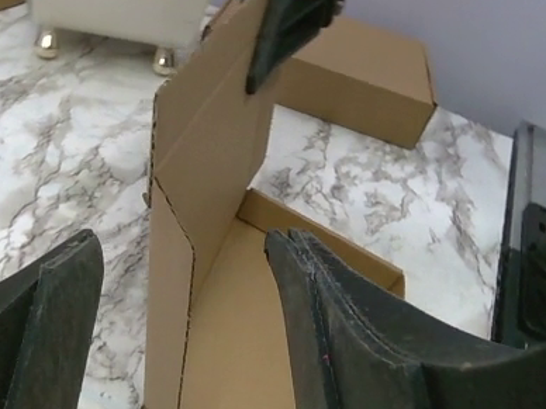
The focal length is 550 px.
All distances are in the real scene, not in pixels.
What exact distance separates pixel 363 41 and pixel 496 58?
193mm

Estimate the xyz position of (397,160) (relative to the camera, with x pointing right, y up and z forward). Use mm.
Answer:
(133, 48, 611)

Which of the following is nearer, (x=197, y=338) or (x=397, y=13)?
(x=197, y=338)

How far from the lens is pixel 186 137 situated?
221 millimetres

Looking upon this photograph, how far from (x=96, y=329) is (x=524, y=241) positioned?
1.351 ft

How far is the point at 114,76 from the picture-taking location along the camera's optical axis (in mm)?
567

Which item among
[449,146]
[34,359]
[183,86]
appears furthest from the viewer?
[449,146]

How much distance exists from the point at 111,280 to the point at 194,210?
0.417ft

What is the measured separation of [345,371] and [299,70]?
0.544m

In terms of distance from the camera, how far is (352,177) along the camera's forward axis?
559 millimetres

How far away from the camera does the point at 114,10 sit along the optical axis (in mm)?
524

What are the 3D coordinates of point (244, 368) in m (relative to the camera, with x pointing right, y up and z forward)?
(-0.018, -0.100, 0.343)

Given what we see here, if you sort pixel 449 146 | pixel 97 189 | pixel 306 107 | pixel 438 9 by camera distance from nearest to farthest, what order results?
pixel 97 189 < pixel 306 107 < pixel 449 146 < pixel 438 9

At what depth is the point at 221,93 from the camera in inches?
10.17

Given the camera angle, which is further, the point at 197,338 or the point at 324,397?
the point at 197,338

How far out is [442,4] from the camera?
735 mm

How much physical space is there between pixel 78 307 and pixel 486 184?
586 millimetres

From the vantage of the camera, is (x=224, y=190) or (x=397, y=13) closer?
(x=224, y=190)

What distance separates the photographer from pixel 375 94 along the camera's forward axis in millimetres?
600

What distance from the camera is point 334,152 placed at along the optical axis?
0.584m

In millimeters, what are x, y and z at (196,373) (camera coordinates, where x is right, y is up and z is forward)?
(-46, -100, 331)

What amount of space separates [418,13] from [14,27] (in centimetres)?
51.8

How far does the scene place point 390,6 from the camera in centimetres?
75.8
